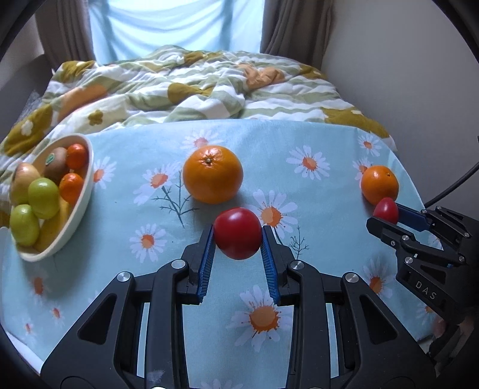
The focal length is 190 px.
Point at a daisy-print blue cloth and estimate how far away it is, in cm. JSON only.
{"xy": [303, 171], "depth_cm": 22.3}
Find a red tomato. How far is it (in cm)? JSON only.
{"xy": [236, 227], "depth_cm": 10.5}
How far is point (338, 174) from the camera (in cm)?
22.5
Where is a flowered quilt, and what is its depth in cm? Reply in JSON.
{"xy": [175, 84], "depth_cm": 56.7}
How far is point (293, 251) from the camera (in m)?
0.165
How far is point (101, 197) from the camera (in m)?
0.179
